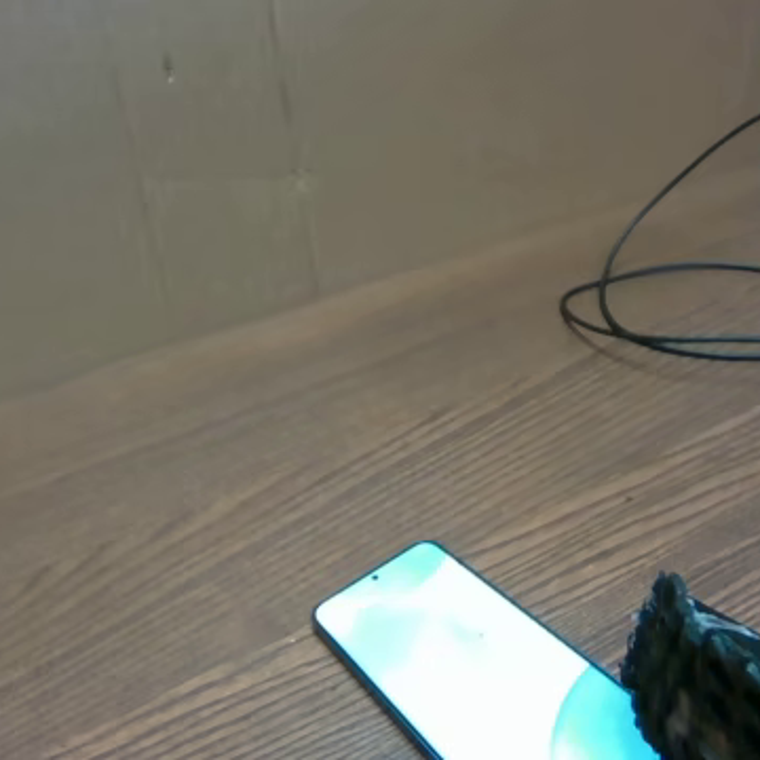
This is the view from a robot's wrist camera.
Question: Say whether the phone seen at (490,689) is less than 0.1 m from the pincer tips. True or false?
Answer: False.

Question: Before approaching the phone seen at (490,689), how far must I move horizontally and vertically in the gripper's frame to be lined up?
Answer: 0.067 m right, then 0.154 m down.

